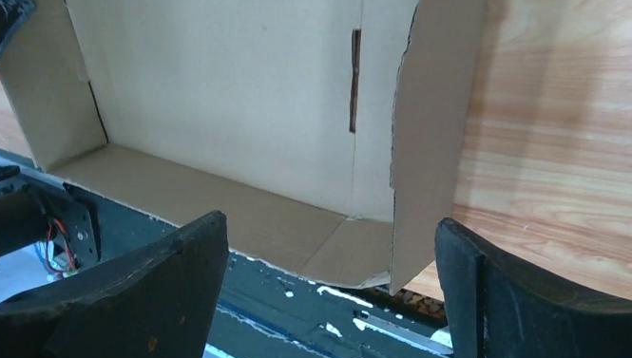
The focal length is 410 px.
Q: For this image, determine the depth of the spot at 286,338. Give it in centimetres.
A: Approximately 34.3 cm.
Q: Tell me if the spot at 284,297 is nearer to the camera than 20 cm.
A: No.
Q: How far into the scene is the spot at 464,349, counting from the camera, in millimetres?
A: About 107 mm.
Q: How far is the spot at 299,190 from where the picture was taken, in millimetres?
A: Roughly 288 mm.
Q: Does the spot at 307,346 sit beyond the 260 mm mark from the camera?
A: Yes.
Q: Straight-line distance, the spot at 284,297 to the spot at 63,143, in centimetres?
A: About 23.1 cm, straight-line.
